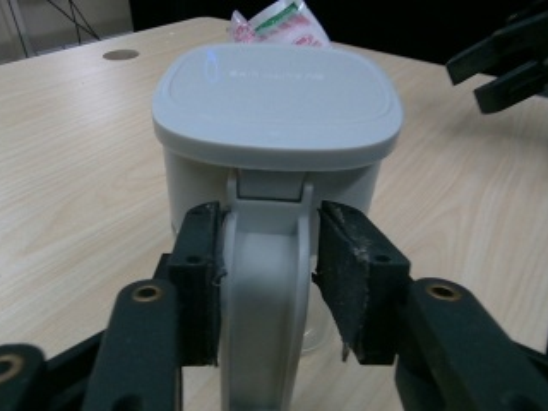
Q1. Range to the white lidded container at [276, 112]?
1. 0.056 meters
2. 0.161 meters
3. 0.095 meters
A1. 3

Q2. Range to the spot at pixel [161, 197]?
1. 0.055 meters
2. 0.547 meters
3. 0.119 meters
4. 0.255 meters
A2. 4

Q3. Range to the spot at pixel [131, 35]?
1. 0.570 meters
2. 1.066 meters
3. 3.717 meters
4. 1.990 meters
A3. 1

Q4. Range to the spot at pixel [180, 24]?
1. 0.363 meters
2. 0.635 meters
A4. 2

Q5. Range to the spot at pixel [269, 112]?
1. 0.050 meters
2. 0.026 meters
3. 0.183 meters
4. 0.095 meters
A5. 4

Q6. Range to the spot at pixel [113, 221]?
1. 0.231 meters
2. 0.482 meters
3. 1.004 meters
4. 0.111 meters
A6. 1

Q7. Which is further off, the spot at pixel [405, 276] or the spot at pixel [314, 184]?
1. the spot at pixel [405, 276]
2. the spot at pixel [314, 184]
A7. 2

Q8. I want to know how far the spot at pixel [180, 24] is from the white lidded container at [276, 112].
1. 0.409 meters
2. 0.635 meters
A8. 2

